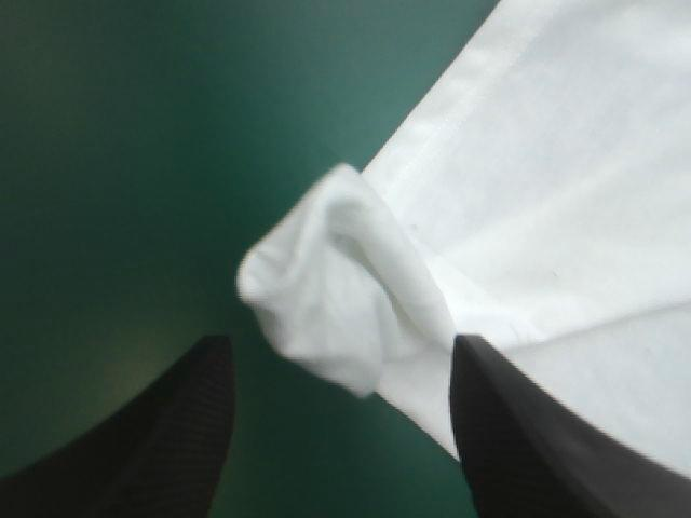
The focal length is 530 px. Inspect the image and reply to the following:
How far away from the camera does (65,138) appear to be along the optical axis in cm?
24.5

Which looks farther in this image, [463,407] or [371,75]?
[371,75]

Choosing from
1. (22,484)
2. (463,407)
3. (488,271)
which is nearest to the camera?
(22,484)

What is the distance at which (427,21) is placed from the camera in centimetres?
24.4

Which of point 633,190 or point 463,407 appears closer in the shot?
point 463,407

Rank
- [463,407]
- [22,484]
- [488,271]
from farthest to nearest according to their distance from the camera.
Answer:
[488,271] > [463,407] > [22,484]

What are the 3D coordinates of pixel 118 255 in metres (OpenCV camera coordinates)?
(-0.101, 0.010, 0.244)

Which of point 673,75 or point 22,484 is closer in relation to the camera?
point 22,484

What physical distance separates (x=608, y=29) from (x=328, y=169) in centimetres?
14.0

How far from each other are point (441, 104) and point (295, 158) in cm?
7.0

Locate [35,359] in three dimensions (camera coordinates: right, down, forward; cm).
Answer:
(-13.9, 5.8, 24.6)

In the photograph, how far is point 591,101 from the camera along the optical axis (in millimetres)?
238

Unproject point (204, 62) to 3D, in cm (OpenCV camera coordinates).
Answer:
(-6.2, -7.8, 24.5)

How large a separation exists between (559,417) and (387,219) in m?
0.159

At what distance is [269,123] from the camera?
0.804ft

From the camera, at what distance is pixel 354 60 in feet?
0.801

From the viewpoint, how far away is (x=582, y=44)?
0.242m

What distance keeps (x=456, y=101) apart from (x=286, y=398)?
0.155 meters

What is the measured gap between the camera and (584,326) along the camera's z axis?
0.782 ft

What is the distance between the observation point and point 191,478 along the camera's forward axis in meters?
0.091

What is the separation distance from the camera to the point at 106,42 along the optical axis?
24.6 centimetres

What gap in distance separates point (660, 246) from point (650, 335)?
0.040m
